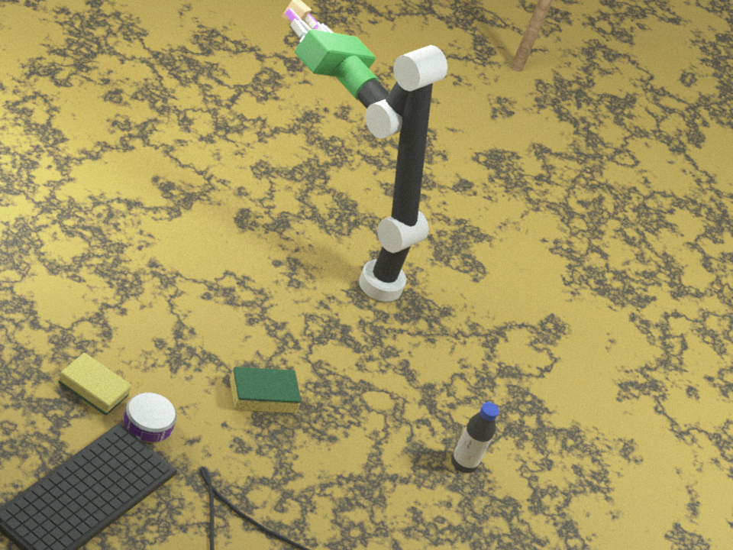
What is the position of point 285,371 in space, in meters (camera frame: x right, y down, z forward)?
(-0.139, 0.166, 3.383)

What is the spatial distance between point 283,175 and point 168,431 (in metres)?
0.750

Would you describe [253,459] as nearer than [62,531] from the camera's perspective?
No

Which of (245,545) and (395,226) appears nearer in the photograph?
(245,545)

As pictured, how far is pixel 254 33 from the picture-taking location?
4.097 m

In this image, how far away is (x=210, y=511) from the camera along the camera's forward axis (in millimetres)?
3153

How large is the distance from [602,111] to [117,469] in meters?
1.579

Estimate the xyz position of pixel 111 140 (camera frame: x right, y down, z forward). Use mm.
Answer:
(-485, -256, 3731)

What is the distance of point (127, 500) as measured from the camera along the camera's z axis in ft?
10.188

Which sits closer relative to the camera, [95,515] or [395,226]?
[95,515]

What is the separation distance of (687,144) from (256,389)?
1.362 m

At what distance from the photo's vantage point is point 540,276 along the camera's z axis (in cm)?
380.3

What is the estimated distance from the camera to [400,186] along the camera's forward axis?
137.20 inches

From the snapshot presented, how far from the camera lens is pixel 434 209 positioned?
3.855m

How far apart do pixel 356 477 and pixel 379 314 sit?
0.403m

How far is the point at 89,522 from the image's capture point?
10.021 feet

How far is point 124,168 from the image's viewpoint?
368.5 centimetres
